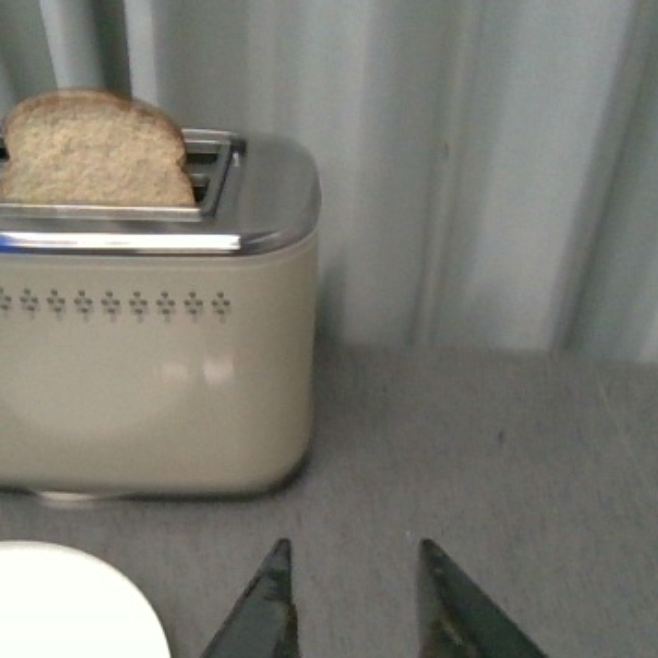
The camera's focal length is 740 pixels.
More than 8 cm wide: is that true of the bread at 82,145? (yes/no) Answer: no
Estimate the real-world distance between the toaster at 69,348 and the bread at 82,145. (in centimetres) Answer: 10.2 cm
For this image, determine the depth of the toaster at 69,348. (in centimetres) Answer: 37.8 cm
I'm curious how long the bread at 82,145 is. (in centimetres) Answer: 9.0 cm
